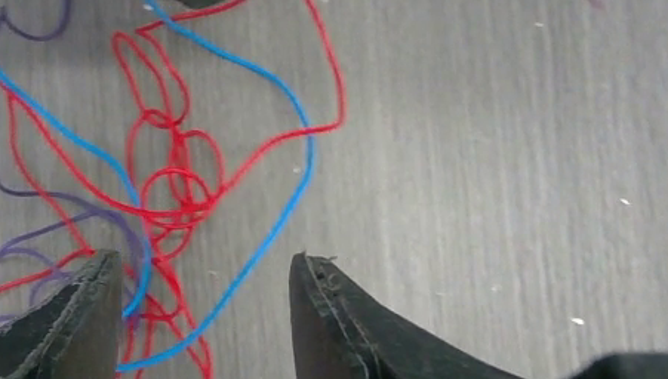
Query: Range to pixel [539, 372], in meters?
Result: about 0.263 m
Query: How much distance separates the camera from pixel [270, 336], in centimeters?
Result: about 25.6 cm
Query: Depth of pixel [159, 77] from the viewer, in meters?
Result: about 0.258 m
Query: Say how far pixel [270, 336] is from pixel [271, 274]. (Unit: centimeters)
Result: about 2.5 cm
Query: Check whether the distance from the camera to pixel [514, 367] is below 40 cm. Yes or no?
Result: yes
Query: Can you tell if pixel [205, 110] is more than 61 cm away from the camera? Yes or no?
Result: no
